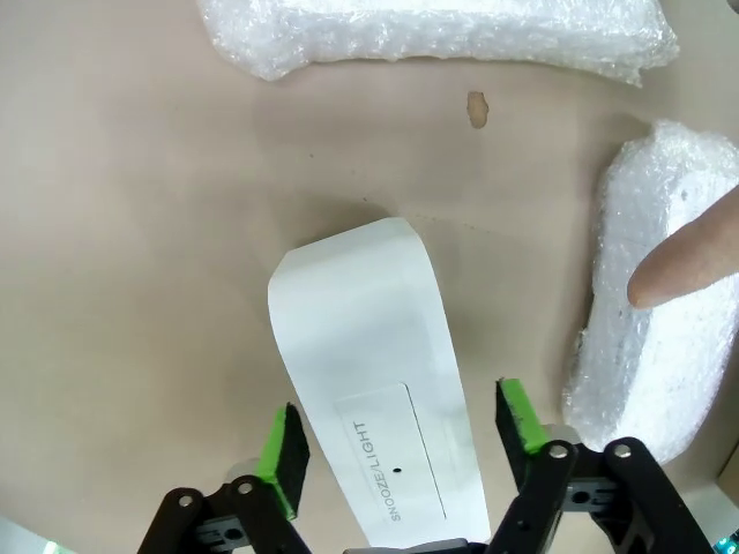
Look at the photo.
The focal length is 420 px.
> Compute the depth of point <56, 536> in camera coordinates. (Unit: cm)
It's roughly 22.4 cm from the lens.
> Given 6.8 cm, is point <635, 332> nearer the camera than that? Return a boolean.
False
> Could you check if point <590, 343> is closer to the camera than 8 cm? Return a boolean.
False
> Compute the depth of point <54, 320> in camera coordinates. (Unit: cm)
I'd estimate 17.2 cm.
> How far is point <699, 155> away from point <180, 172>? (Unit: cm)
I get 21.8 cm.
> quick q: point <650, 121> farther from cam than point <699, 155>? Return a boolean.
True
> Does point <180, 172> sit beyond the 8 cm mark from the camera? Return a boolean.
True
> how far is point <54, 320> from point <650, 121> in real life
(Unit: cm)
Around 32.2 cm, point to point.
